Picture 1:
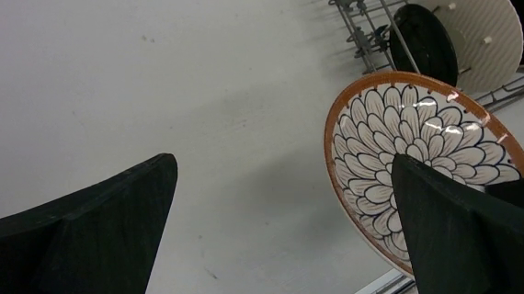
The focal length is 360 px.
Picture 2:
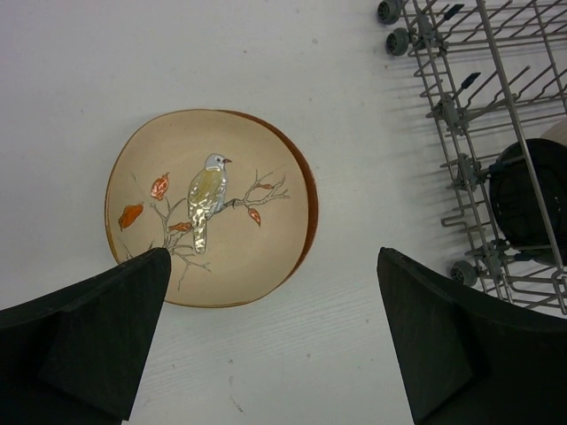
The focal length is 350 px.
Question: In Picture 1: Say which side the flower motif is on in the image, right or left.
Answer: right

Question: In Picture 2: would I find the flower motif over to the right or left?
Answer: left

